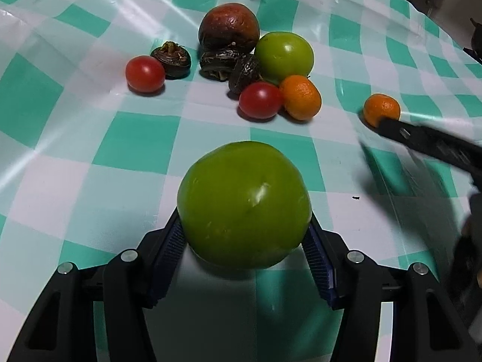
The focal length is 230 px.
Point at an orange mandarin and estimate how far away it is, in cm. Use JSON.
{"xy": [301, 96], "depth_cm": 18.6}
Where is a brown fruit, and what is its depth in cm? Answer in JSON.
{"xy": [229, 25], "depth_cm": 19.8}
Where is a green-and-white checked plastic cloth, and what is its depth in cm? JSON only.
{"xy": [56, 130], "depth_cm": 13.6}
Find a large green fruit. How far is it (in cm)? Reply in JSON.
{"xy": [245, 205], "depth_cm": 7.8}
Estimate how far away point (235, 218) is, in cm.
7.8
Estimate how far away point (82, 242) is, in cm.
10.1
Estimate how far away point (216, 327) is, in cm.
9.1
